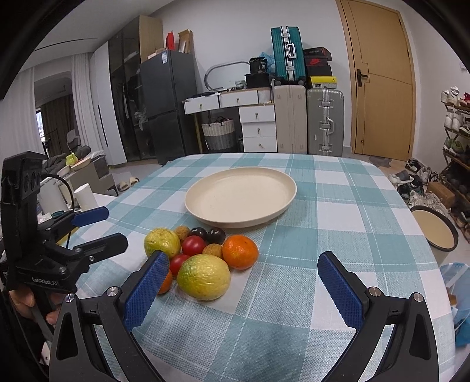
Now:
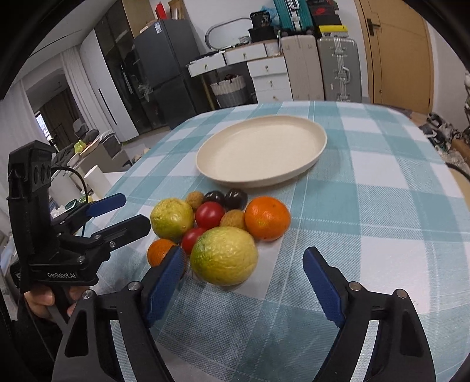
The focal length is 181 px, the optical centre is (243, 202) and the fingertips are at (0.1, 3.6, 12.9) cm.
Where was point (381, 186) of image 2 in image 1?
[340, 230]
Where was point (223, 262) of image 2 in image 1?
[204, 279]
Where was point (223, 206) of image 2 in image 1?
[205, 240]
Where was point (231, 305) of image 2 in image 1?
[206, 317]
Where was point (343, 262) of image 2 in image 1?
[299, 289]
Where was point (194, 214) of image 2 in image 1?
[180, 244]
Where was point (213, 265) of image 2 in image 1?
[196, 280]
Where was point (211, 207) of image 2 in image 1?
[195, 240]
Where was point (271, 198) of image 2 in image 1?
[244, 237]
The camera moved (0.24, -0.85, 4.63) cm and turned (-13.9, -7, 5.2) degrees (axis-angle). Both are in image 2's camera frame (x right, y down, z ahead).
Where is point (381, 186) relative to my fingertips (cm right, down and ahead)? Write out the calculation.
Same point in image 1: (340, 230)
Lens distortion: too large to triangulate
Depth by eye: about 17.5 cm
Right of the camera: about 17.0 cm
Down from the camera: about -2.0 cm
From the fingertips = (right, down, depth) - fingertips = (17.0, -2.0, 17.5) - (0.1, 3.6, 12.9) = (16.9, -5.6, 4.6) cm
Between the fingers? no
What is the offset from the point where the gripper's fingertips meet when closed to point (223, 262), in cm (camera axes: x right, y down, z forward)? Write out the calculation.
Same point in image 1: (204, 279)
Lens distortion: too large to triangulate
Depth by eye: about 11.7 cm
Right of the camera: about -1.4 cm
Down from the camera: about 4.1 cm
From the fingertips = (right, down, depth) - fingertips = (-1.4, 4.1, 11.7) - (0.1, 3.6, 12.9) = (-1.5, 0.5, -1.2) cm
Between the fingers? yes
